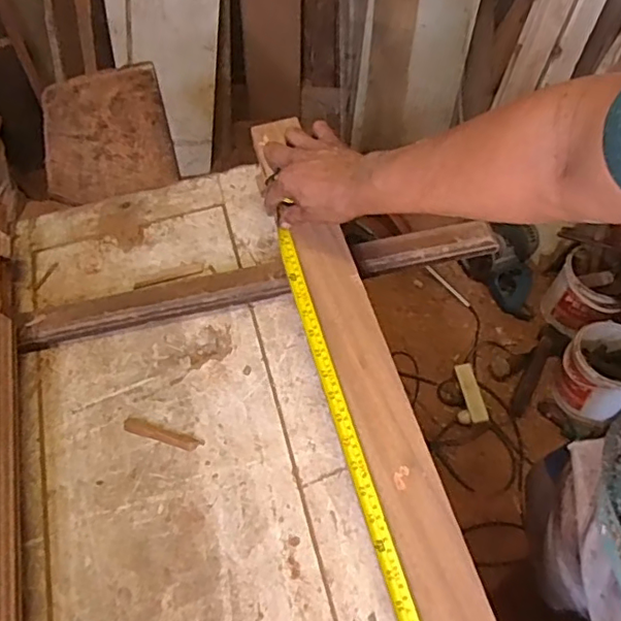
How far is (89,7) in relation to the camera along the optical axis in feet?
4.776

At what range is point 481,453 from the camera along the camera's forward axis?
1.405m

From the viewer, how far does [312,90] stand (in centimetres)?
201.7

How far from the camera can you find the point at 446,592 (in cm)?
50.6

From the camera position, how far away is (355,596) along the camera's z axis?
1.861 feet

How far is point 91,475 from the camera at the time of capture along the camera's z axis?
25.33 inches

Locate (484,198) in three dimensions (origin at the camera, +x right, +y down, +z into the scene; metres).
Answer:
(0.136, -0.087, 0.454)

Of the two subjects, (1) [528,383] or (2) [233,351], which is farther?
(1) [528,383]

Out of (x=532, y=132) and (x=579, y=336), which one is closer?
(x=532, y=132)

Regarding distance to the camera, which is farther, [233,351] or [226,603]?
[233,351]

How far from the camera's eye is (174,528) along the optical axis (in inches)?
23.95

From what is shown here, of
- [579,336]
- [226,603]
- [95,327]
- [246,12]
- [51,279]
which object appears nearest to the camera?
[226,603]

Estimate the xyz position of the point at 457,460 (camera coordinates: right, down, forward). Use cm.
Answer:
(35.1, 35.8, 139.0)

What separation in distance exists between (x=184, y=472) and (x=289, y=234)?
11.76 inches

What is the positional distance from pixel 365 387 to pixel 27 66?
4.611ft

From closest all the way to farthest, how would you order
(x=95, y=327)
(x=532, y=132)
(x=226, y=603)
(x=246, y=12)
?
1. (x=532, y=132)
2. (x=226, y=603)
3. (x=95, y=327)
4. (x=246, y=12)

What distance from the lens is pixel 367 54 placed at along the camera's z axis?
173.1 centimetres

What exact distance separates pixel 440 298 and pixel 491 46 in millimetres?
857

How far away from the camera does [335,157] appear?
0.620 metres

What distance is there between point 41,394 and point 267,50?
1.508 metres

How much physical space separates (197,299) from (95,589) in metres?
0.329

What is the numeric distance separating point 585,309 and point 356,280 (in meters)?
1.087

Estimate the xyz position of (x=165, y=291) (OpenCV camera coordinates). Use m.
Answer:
(-0.177, -0.023, 0.713)
